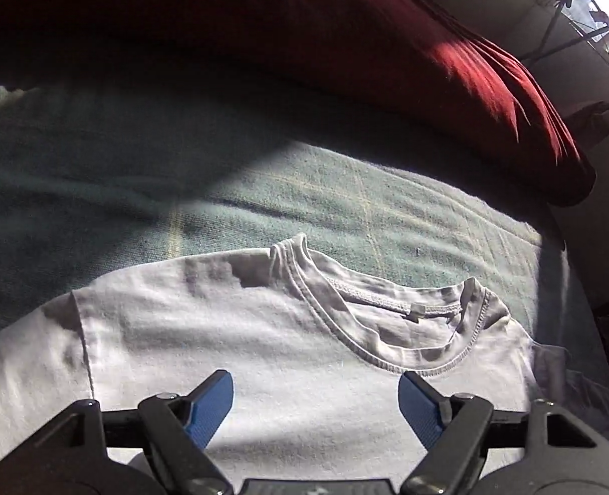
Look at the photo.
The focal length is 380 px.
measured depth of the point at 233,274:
223mm.
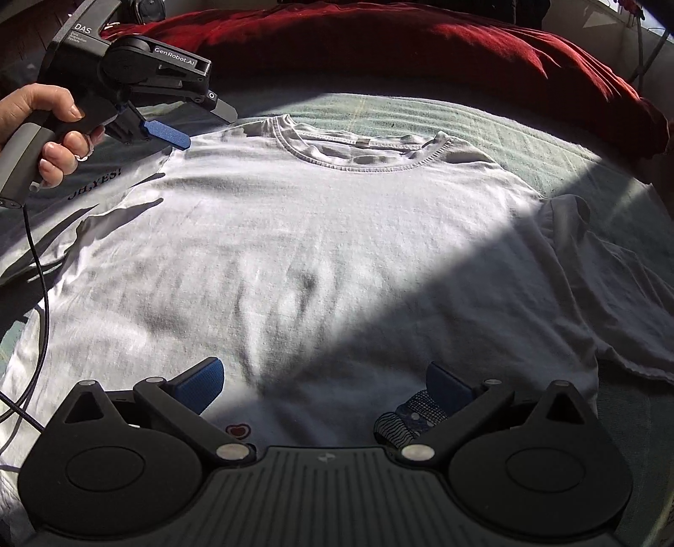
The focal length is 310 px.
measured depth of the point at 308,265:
215mm.
